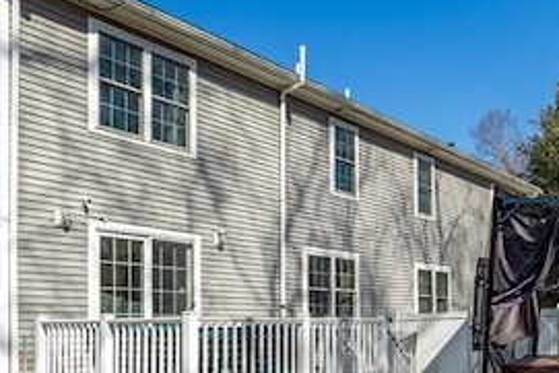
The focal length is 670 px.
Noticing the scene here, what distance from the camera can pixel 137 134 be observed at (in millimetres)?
9796

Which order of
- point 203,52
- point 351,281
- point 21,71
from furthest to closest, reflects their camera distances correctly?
point 351,281 > point 203,52 > point 21,71

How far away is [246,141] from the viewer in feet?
37.3

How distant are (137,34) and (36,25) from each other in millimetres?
1462

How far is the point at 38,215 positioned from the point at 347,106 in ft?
21.3

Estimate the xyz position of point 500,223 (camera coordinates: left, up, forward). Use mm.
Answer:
(-3151, -526, 9275)

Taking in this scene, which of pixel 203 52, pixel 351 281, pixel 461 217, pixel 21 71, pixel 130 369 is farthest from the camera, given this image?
pixel 461 217

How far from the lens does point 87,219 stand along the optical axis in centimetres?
892

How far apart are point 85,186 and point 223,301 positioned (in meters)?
2.82

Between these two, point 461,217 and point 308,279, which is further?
point 461,217

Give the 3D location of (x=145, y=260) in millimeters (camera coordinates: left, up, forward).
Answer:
(1830, -1061, 9550)

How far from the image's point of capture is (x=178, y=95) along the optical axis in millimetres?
10426

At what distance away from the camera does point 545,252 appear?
30.1 ft

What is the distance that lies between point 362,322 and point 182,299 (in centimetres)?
277

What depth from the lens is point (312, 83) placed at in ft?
39.9

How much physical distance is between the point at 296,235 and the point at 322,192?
1157mm

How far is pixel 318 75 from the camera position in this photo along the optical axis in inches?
499

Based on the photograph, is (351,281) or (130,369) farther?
(351,281)

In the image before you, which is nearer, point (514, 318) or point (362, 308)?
point (514, 318)

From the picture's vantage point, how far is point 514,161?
128 feet

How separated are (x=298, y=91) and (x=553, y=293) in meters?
9.36

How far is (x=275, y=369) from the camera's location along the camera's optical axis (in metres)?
7.43

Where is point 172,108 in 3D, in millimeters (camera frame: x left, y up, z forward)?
(1528, 1107, 10333)
